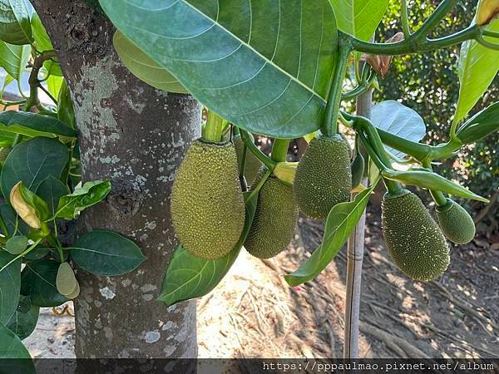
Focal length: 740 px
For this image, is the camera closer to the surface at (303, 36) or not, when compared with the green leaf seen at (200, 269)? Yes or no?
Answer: yes
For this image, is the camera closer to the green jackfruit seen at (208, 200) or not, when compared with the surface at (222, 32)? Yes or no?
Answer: no
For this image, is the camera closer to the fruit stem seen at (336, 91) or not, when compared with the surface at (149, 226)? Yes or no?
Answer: yes
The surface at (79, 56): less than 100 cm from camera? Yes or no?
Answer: yes
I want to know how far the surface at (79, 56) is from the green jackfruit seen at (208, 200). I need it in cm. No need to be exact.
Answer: 26
